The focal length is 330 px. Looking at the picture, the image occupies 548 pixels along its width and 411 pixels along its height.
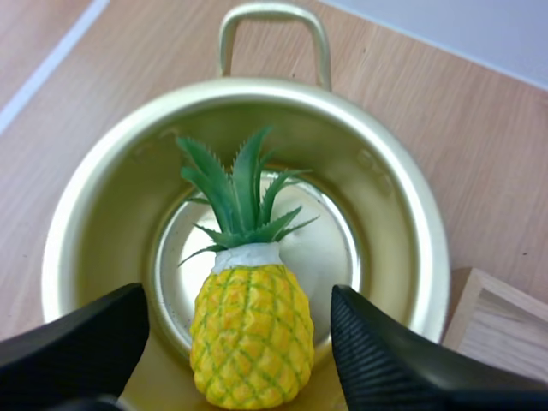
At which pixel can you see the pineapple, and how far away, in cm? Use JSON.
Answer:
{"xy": [250, 335], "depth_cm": 13.2}

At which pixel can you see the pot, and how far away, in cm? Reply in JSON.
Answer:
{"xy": [112, 197], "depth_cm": 15.6}

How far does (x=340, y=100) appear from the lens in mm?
147

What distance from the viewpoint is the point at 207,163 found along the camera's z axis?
15.8cm

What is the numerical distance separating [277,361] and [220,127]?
11.2 cm

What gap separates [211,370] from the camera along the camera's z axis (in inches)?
5.22

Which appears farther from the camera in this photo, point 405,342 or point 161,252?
point 161,252

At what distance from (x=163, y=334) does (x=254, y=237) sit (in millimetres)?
84

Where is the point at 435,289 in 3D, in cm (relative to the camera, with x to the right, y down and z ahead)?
(6.0, 3.1, 12.4)

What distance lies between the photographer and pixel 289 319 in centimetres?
14.1

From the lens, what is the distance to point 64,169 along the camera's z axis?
224mm

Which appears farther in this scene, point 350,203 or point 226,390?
point 350,203

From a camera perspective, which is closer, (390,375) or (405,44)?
(390,375)

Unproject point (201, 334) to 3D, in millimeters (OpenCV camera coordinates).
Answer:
(-32, 53, 141)

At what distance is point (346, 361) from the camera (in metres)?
0.098

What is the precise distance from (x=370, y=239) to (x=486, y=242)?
0.260 ft

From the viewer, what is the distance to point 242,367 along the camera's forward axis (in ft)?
0.424

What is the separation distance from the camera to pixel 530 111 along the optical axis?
8.73 inches

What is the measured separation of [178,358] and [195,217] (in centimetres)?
8.1
